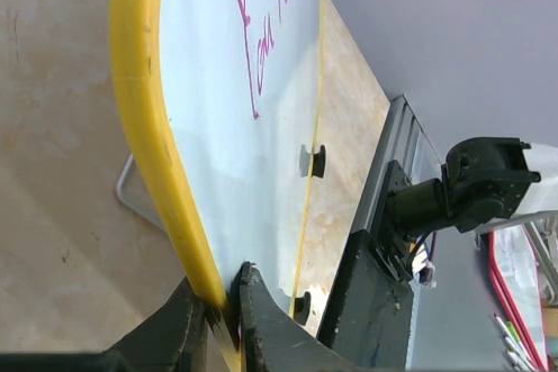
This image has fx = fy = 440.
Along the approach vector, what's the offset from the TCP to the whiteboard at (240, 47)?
1.2 in
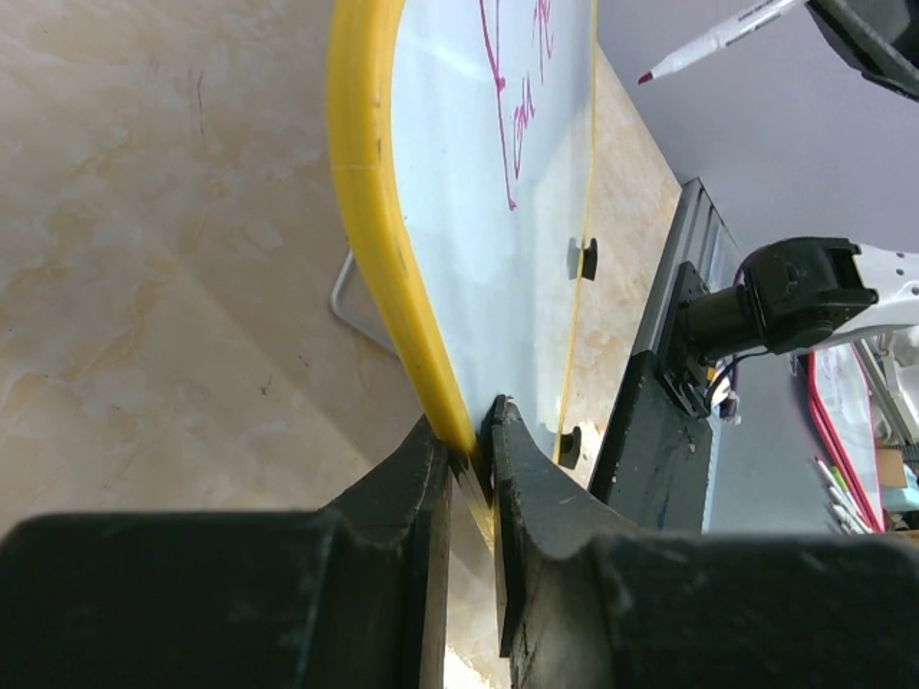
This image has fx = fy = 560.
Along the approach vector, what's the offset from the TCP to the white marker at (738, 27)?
6.9 in
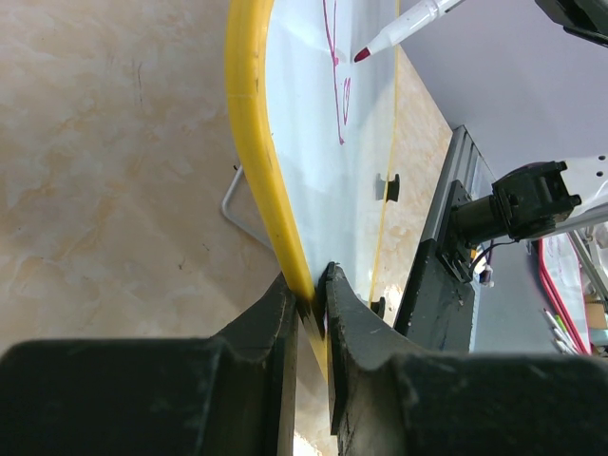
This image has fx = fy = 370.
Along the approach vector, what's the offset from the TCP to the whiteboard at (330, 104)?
1.3 in
